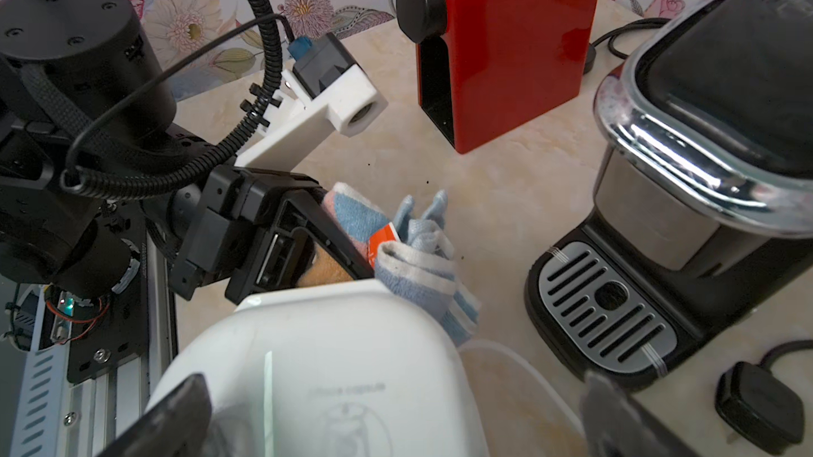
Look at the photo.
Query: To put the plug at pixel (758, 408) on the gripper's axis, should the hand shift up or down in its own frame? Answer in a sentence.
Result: In the gripper frame, the vertical direction toward the plug at pixel (758, 408) is down.
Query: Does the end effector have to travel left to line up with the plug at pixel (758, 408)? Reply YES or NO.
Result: NO
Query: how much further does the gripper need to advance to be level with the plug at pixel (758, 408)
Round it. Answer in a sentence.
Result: In the gripper's forward direction, the gap from the tips to the plug at pixel (758, 408) measures 10 centimeters.
